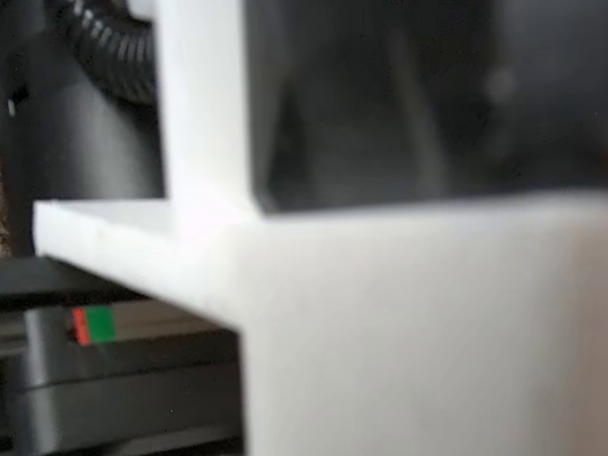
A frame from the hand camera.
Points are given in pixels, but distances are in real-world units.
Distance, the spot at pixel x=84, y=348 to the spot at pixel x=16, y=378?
Roughly 0.4 inches.
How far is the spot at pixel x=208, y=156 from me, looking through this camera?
Roughly 2.1 inches.
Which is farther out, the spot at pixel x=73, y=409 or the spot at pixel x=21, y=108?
The spot at pixel x=21, y=108.
